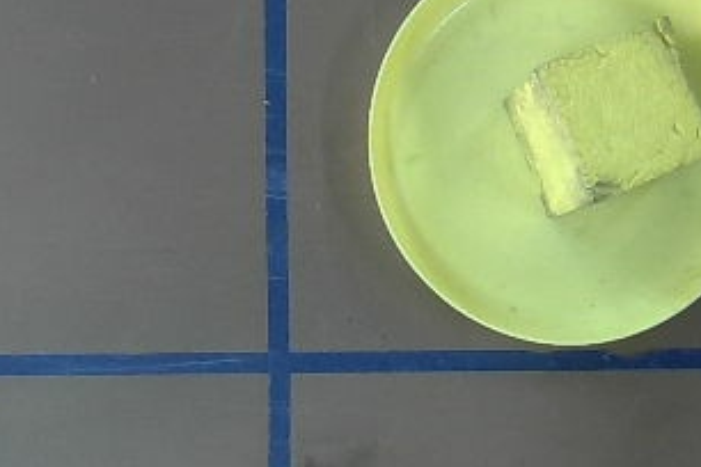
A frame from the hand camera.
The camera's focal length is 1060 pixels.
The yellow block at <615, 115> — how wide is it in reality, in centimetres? 7.4 centimetres
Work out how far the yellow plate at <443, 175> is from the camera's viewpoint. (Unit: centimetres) 48.8 centimetres
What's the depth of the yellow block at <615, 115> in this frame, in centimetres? 43.0 centimetres
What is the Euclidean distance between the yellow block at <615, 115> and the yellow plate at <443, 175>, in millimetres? 86 millimetres
